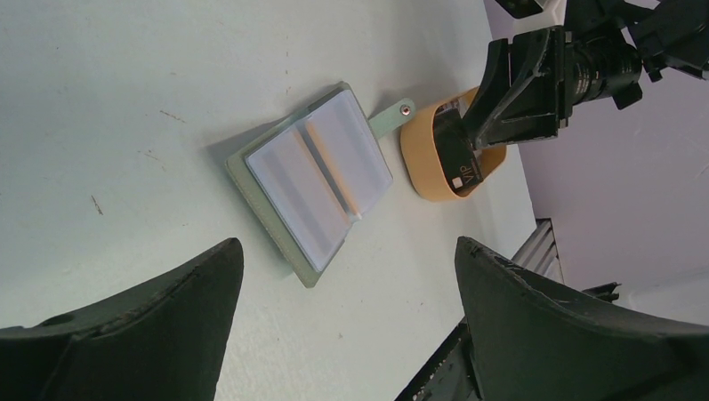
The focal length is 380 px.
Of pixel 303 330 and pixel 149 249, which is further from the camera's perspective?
pixel 303 330

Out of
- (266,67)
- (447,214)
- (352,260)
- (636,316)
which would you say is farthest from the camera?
(447,214)

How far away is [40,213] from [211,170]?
0.090 m

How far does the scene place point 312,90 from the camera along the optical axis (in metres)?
0.316

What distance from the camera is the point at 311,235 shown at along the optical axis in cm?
27.6

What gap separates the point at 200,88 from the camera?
244 mm

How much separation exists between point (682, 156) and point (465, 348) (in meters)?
0.463

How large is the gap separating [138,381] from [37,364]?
28 millimetres

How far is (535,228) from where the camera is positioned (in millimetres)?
690

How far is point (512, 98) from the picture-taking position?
354mm

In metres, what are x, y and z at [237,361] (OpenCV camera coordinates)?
(-0.074, 0.101, 0.239)

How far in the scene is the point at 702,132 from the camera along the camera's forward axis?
557 mm

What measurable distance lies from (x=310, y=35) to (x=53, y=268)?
0.249 meters

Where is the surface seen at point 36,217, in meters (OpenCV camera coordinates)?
(-0.148, 0.008, 0.176)

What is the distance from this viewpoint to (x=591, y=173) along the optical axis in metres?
0.665

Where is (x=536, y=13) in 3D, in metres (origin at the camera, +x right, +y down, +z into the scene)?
(0.176, -0.180, 0.367)

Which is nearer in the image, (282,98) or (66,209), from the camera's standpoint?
(66,209)

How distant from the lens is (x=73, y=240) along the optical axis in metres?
0.185

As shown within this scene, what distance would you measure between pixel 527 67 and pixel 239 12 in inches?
10.04

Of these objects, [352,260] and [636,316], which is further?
[352,260]

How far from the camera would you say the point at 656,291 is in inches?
14.89

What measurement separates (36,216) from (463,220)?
0.418 meters

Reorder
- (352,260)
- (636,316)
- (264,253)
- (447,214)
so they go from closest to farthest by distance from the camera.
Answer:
(636,316) < (264,253) < (352,260) < (447,214)
